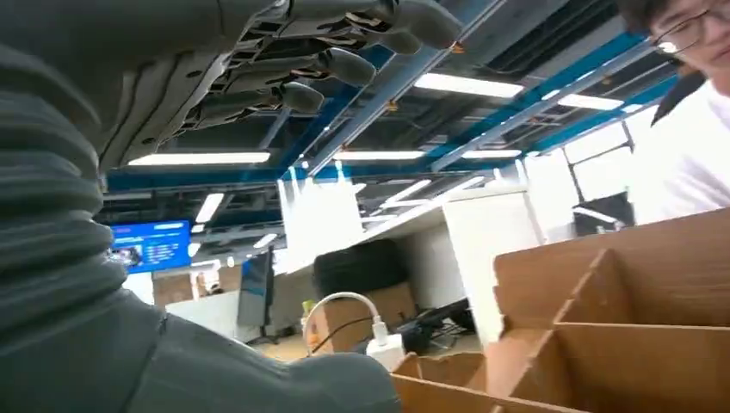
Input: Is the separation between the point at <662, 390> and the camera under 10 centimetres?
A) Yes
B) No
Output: B) No
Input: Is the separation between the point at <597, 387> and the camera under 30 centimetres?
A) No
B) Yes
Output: B) Yes
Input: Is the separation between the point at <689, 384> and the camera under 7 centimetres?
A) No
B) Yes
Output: A) No
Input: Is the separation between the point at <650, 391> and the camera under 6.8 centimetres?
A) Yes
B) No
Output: B) No
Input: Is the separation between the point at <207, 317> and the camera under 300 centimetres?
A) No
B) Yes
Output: B) Yes
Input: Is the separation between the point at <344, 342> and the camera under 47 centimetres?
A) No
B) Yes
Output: A) No
